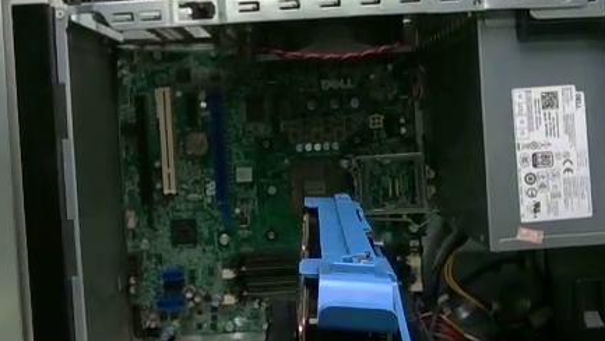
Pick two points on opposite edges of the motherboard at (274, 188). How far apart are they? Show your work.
Actual size ≈ 24.7 cm
Edges: (125, 196), (429, 181)
Size in the image = √((429 − 125)² + (196 − 181)²) = 304 px
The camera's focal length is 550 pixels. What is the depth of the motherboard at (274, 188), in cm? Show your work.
Depth = focal length × actual size ÷ size in the image = 550 × 24.7 ÷ 304 = 44.7 cm
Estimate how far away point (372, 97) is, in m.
0.457
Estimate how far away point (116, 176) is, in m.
0.436
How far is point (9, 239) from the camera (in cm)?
47.2
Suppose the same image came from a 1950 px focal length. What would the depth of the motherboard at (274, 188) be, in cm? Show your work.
Depth = focal length × actual size ÷ size in the image = 1950 × 24.7 ÷ 304 = 158.4 cm
